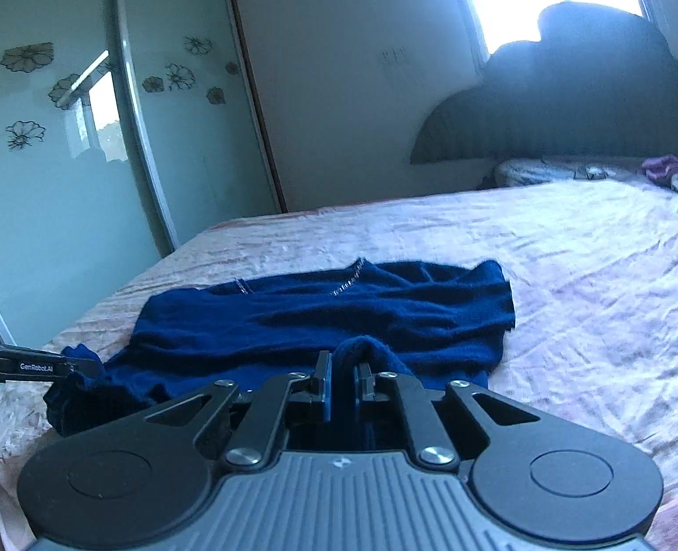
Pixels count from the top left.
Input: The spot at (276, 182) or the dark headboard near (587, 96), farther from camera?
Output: The spot at (276, 182)
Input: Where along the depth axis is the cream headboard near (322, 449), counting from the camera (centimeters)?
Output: I don't see a cream headboard.
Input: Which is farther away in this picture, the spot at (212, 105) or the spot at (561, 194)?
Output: The spot at (212, 105)
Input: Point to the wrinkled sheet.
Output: (587, 295)
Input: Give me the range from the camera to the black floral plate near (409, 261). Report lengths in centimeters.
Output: I'd need a view that shows the black floral plate, and this one doesn't.
